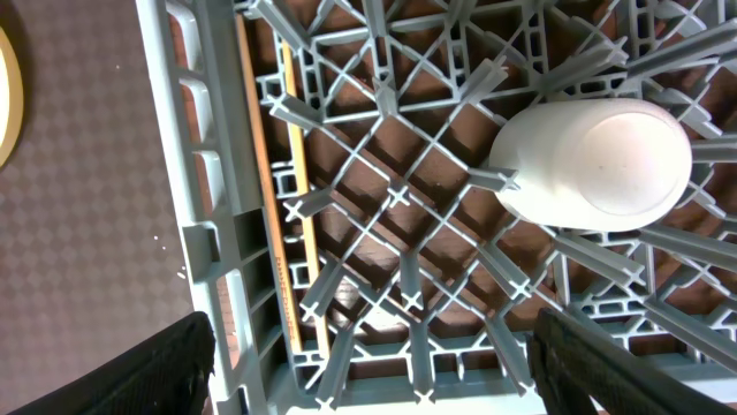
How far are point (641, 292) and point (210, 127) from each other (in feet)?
0.987

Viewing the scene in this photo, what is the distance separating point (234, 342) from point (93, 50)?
0.243 metres

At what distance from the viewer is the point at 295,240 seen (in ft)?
0.878

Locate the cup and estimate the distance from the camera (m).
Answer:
[593, 163], 0.158 m

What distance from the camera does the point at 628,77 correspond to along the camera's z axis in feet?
0.776

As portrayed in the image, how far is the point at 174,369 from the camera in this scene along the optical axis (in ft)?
0.240

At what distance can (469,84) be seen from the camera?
216mm

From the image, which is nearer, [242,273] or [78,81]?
[242,273]

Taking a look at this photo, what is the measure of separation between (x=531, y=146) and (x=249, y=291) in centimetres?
18.7

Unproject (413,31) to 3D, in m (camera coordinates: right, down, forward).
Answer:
(0.033, -0.117, 0.250)

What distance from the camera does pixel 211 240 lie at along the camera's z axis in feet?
0.682

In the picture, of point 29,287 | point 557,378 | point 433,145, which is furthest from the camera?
point 29,287

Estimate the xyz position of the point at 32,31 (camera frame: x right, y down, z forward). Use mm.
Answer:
(-254, -133, 284)

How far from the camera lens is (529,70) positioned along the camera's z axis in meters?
0.241

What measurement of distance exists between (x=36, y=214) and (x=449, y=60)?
345 mm

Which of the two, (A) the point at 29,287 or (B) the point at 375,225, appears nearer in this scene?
(B) the point at 375,225

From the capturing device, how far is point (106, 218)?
297 mm

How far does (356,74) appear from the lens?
0.259m
